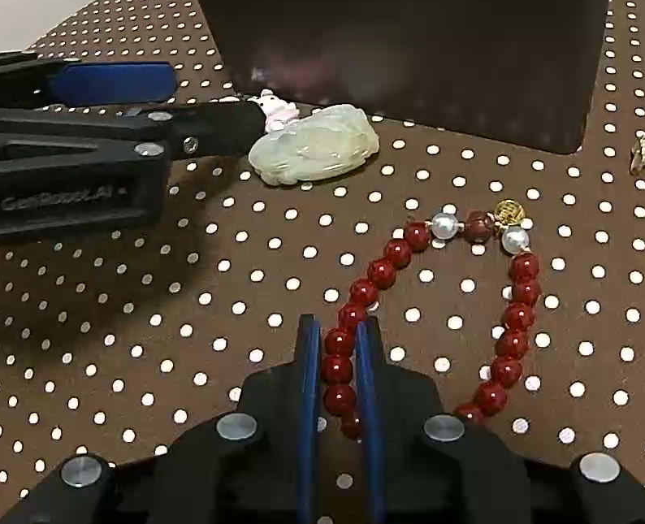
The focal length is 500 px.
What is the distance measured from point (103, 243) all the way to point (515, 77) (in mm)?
148

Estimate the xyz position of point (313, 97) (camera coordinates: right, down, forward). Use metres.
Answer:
(-0.004, -0.060, 0.179)

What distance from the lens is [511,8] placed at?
114mm

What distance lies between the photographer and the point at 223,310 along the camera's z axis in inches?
5.66

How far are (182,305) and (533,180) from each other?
115mm

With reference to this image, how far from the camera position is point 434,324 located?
0.423ft

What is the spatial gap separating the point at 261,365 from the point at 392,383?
0.049 meters

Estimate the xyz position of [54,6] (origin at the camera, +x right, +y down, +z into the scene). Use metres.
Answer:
(-0.432, -0.391, 0.637)

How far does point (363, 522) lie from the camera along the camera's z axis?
0.105m

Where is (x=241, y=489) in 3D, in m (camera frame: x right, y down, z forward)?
(-0.012, 0.035, 0.070)

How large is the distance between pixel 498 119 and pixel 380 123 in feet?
0.139

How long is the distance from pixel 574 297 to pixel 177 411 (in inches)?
4.39

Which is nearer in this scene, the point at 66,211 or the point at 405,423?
the point at 405,423

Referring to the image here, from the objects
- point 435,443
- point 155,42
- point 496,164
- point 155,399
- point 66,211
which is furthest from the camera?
point 155,42

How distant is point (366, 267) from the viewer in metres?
0.142

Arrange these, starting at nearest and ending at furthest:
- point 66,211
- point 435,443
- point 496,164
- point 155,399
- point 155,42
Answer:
point 435,443 → point 66,211 → point 155,399 → point 496,164 → point 155,42

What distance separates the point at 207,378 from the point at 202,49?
0.165 m

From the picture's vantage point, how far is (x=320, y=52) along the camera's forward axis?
15.7 cm

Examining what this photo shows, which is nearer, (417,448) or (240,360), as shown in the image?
(417,448)

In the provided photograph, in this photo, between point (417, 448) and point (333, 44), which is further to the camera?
point (333, 44)

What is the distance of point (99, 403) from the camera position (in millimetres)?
134

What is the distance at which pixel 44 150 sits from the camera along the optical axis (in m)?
0.104

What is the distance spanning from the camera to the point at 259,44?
0.544ft
